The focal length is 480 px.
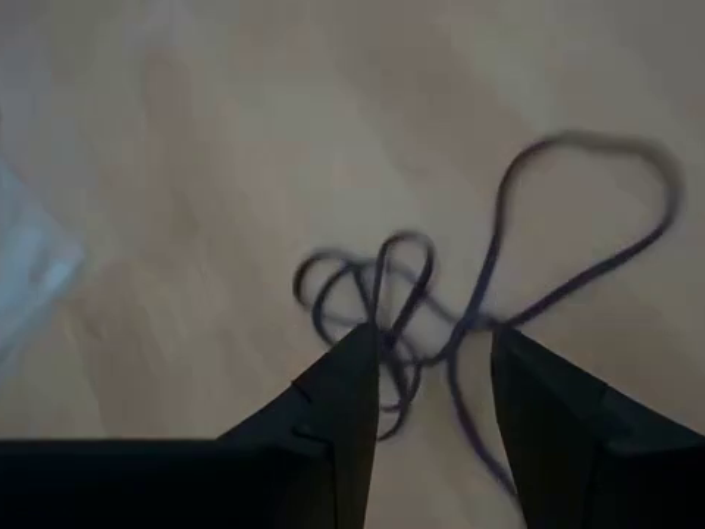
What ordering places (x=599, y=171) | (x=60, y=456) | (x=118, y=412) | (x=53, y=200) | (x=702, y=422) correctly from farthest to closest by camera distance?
1. (x=53, y=200)
2. (x=118, y=412)
3. (x=599, y=171)
4. (x=702, y=422)
5. (x=60, y=456)

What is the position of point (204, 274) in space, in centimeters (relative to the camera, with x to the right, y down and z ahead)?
(-6.4, 0.4, 21.1)

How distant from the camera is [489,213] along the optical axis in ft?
0.540

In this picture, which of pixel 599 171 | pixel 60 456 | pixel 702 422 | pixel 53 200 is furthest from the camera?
pixel 53 200

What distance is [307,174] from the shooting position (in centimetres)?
19.7

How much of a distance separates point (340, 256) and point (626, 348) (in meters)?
0.104

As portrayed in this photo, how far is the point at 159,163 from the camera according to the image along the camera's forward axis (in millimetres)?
232

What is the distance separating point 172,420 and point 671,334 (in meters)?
0.191

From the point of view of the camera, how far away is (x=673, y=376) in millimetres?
135

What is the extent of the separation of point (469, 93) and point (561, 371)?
12.8cm

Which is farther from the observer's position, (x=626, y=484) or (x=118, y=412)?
(x=118, y=412)

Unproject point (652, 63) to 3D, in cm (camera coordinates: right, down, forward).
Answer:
(10.0, -6.7, 15.0)

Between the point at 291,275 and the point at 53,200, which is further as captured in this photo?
the point at 53,200

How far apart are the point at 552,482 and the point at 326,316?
0.400ft

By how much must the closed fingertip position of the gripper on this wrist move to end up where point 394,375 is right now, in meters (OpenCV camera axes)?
(-0.003, 0.021, 0.061)

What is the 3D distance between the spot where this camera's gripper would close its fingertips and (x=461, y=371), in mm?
58

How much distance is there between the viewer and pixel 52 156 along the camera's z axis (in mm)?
264

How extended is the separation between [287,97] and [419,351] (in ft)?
0.401

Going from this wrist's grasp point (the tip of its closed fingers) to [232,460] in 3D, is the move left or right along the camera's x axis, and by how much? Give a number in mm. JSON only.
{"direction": "left", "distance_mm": 27}

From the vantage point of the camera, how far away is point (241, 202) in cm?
20.9

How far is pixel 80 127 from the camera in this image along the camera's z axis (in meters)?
0.259

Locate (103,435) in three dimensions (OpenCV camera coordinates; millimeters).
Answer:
(-111, 77, 219)

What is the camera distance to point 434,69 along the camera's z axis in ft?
0.597

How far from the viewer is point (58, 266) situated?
248 mm

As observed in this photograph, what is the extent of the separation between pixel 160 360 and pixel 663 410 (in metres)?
0.192

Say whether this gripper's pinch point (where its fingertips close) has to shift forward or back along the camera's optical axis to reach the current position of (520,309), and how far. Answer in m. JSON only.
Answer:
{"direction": "forward", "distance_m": 0.047}
